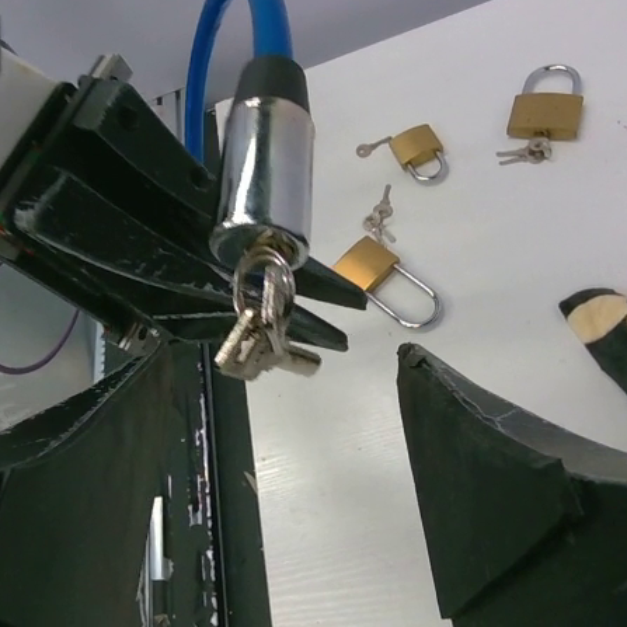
The horizontal offset in the image from the tool tip to the chrome cylinder @ (268, 146) is 0.4 centimetres left.
Only counting the approach direction, the chrome cylinder @ (268, 146) is forward of the fingertip plane by 2.9 centimetres.
